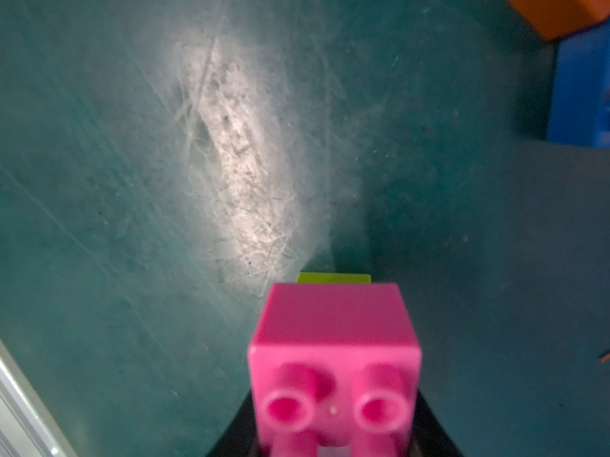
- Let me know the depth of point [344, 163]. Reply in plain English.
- The z-distance from the camera to point [344, 163] is 0.094m.
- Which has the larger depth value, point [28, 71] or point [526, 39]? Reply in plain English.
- From the camera's viewpoint, the farther of point [28, 71] and point [526, 39] is point [28, 71].
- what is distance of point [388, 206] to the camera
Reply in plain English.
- The range from the camera to point [388, 206] is 0.097m.
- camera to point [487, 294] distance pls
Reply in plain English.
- Relative to the camera, point [487, 294] sits at a depth of 0.102m.
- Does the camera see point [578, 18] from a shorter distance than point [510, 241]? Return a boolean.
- True
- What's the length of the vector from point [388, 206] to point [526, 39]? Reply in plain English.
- Point [526, 39] lies at a distance from point [388, 206] of about 0.063m.
